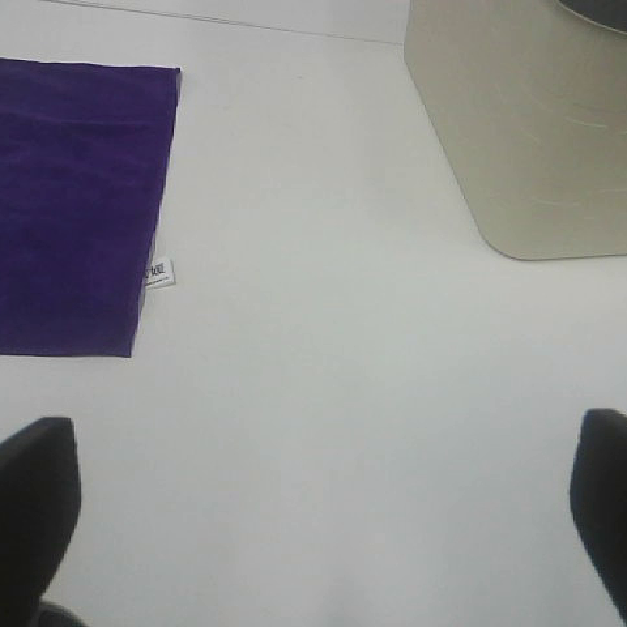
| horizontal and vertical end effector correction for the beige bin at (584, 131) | right 0.161 m, up 0.021 m |
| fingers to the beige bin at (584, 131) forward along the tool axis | 0.294 m |
